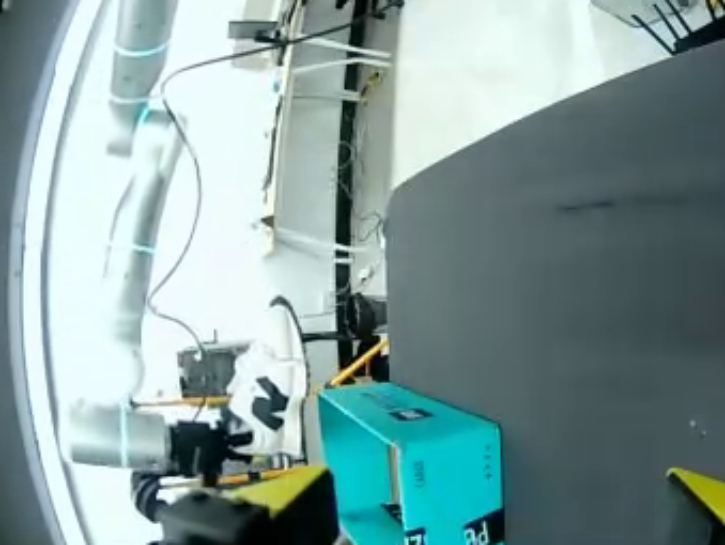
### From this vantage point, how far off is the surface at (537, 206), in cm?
Roughly 50.6 cm

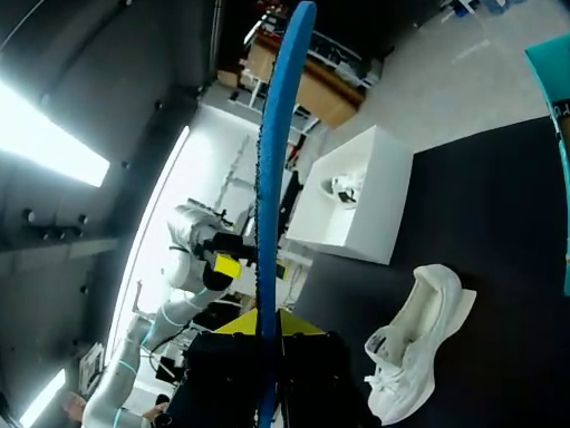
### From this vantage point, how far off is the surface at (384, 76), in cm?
Roughly 259.0 cm

